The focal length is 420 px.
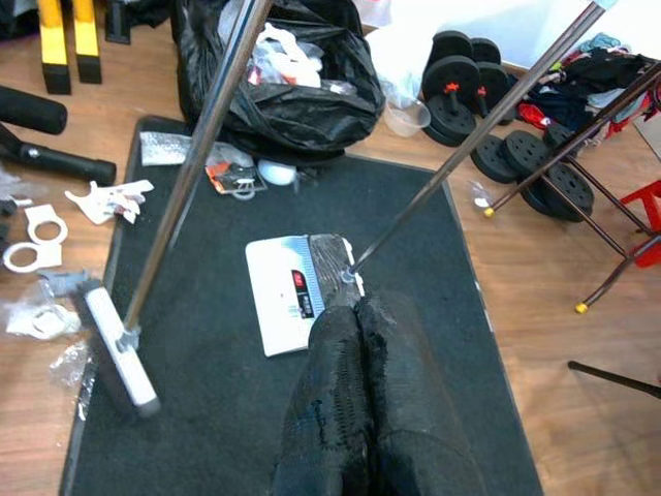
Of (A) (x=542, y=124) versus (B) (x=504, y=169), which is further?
(A) (x=542, y=124)

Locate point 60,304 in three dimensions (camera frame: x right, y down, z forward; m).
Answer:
(-0.489, 0.107, 0.736)

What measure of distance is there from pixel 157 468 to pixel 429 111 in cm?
126.7

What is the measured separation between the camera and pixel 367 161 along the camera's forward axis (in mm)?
1253

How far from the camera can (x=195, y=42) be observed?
0.878 meters

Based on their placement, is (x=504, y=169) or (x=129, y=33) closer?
(x=129, y=33)

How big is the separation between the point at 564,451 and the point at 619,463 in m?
0.165

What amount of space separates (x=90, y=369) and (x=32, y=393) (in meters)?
0.082

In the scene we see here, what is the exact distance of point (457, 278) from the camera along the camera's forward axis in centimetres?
113.8

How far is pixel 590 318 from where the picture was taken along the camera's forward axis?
126.8 cm

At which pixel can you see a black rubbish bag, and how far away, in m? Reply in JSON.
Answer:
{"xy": [290, 94], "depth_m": 0.950}

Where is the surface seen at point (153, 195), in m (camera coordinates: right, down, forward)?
(-0.403, -0.106, 0.918)

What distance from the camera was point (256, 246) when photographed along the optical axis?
36.90 inches

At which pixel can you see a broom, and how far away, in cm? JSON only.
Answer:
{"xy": [195, 156], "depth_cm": 43.4}

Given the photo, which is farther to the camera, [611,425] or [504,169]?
[504,169]

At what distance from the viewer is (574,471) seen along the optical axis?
964 millimetres

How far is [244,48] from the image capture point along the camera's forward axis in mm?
358

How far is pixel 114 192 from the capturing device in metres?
0.865

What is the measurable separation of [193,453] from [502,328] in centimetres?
80.6
